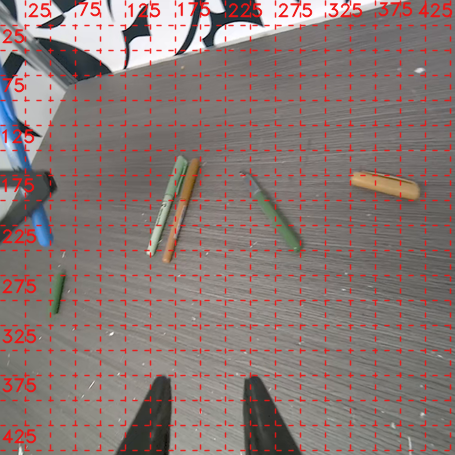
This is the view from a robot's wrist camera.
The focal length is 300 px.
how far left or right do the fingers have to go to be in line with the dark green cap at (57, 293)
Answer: Left: 22.3 cm
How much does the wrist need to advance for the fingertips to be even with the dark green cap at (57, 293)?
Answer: 30.1 cm
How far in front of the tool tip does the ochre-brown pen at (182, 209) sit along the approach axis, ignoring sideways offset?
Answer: 30.0 cm
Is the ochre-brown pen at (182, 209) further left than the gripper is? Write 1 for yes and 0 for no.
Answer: 1
